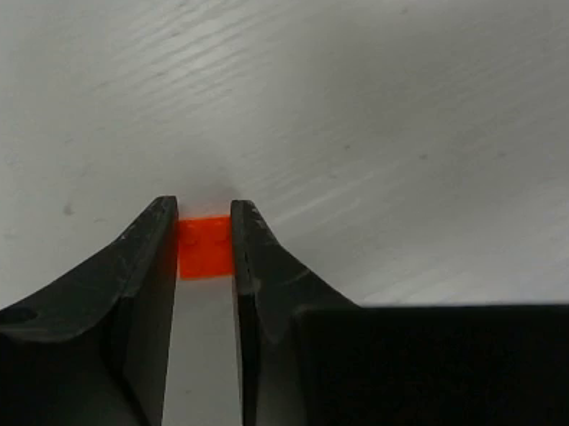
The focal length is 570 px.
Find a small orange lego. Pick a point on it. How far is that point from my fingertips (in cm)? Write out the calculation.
Where the fingertips would meet: at (212, 212), depth ≈ 14.9 cm
Small orange lego: at (205, 239), depth ≈ 15.5 cm
Ahead = object depth − fingertip depth = 15.5 − 14.9 = 0.6 cm
Right of the fingertips ≈ -0.2 cm
Down from the fingertips ≈ 0.8 cm
Distance = √(ahead² + right² + down²) = √(0.6² + (-0.2)² + 0.8²) = 1.0 cm
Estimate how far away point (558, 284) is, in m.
0.153
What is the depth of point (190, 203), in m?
0.158
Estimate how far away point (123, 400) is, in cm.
7.1
